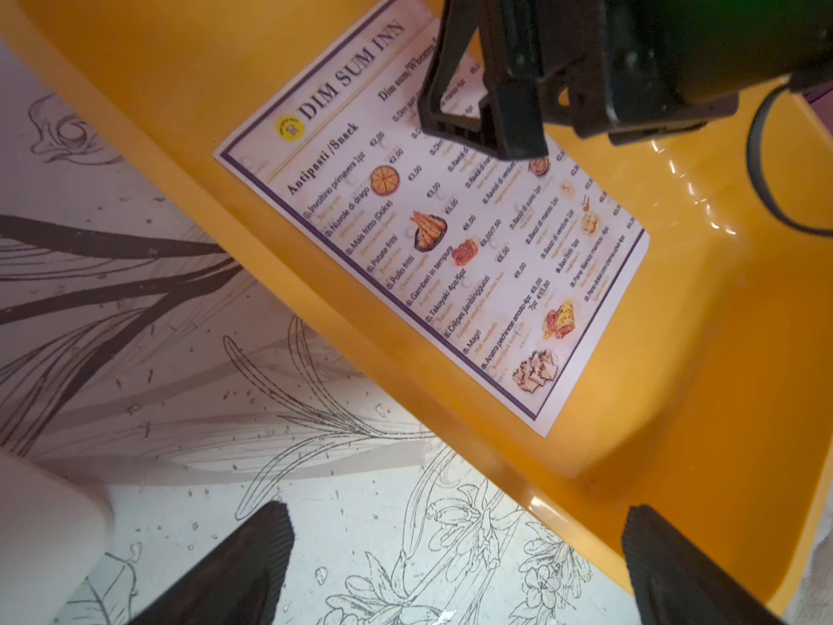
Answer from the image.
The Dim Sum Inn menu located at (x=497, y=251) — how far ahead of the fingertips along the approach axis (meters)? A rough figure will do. 0.14 meters
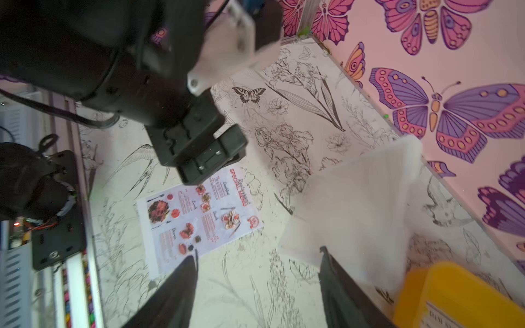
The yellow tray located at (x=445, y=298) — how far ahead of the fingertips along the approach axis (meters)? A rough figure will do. 0.13 meters
